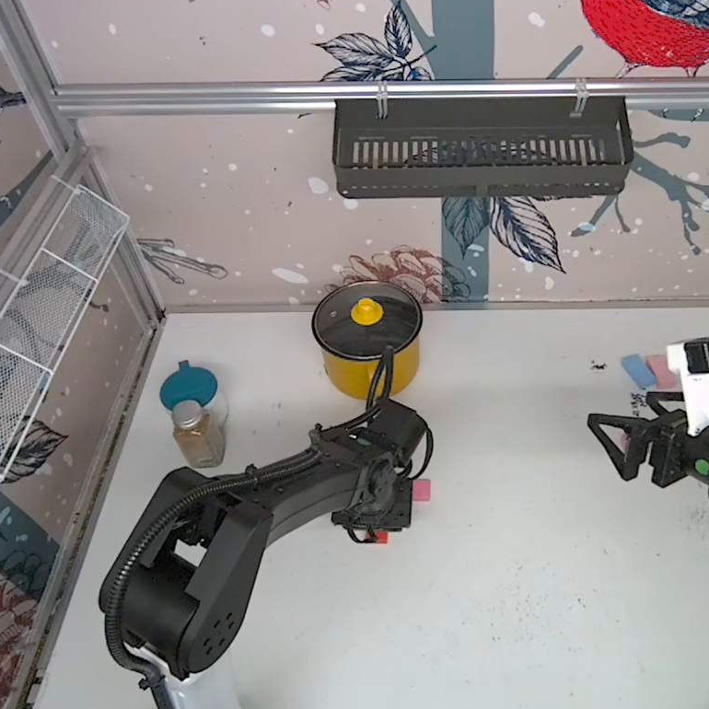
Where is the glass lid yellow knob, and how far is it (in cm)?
(357, 320), 103.5 cm
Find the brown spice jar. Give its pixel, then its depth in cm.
(199, 428), 96.4 cm
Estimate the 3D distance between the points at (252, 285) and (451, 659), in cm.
75.1
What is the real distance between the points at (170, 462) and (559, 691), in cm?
63.4
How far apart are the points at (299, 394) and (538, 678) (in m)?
0.559
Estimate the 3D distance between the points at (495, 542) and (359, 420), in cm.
29.7
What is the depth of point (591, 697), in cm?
81.4
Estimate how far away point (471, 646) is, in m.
0.847
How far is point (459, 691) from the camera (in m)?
0.826
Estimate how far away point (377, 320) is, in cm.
102.8
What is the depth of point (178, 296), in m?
1.256
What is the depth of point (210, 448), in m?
1.001
